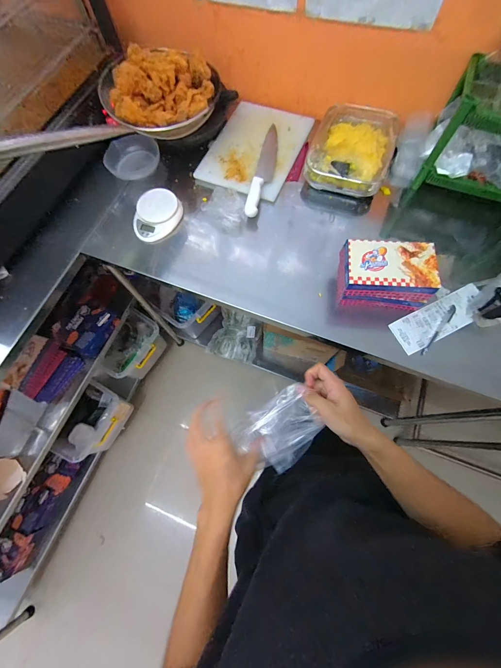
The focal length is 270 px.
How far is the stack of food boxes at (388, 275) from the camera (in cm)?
60.3
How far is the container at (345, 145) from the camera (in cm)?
77.7
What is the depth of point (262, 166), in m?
0.758
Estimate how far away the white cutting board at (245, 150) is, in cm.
81.6
